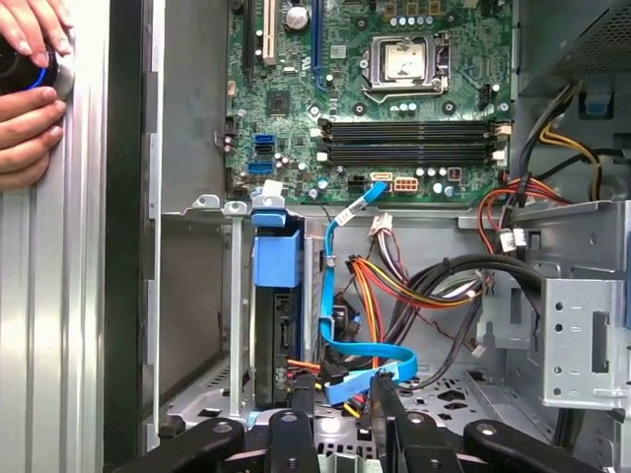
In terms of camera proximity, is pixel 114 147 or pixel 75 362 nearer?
pixel 114 147

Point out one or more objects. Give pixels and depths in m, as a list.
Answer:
- disk (277, 330): 0.213 m

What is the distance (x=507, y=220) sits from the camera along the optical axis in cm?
31.2

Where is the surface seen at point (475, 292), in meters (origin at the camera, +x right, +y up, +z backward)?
(0.121, -0.038, -0.293)

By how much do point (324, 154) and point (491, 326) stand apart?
0.19 metres

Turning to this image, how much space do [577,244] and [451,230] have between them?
0.13 metres

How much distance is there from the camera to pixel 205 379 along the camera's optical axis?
0.891ft

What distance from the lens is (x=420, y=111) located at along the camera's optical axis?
0.34m

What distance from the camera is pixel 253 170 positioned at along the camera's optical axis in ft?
1.15

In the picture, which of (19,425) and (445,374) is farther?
(19,425)

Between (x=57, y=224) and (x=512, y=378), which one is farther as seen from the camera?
(x=57, y=224)

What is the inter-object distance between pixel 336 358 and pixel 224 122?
232 millimetres

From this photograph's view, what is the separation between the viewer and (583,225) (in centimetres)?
21.6

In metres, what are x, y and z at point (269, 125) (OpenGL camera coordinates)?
(-0.042, 0.106, -0.355)

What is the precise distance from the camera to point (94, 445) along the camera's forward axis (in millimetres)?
400

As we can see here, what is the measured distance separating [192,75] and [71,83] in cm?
18.6

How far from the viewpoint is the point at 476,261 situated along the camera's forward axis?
0.28 meters

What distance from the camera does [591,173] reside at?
1.081 feet
